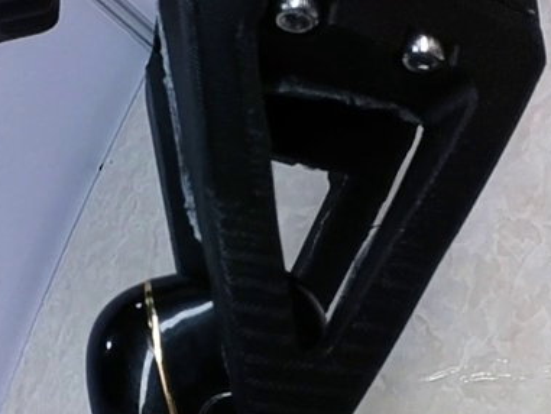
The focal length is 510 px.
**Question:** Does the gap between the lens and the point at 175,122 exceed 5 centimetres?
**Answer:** yes

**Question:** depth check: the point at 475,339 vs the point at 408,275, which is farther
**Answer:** the point at 475,339

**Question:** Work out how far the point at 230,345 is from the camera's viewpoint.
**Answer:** roughly 7 centimetres

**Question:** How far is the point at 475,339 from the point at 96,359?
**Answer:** roughly 26 centimetres

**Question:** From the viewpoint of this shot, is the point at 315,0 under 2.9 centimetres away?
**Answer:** no

